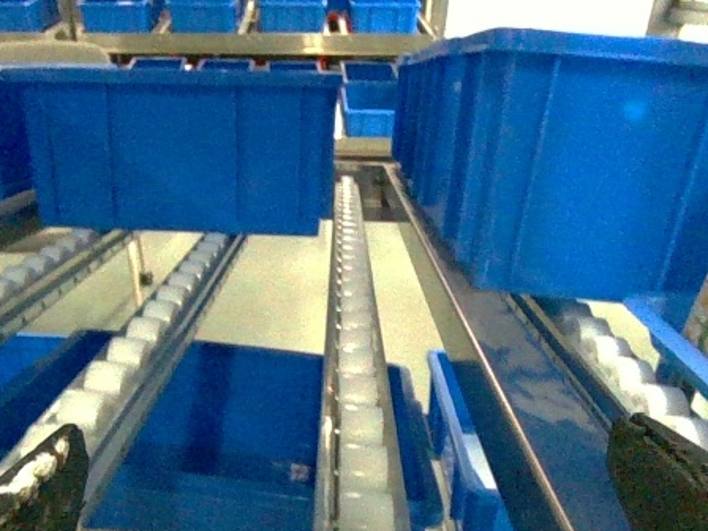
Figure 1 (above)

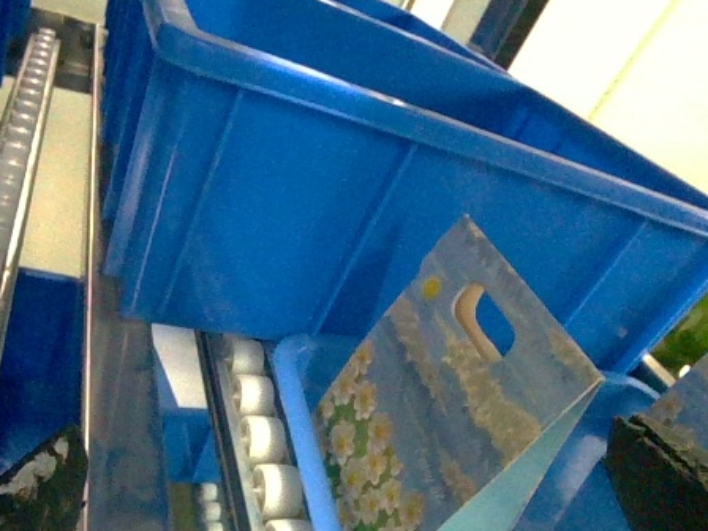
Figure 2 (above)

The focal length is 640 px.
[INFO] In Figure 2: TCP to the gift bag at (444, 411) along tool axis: 5.7 inches
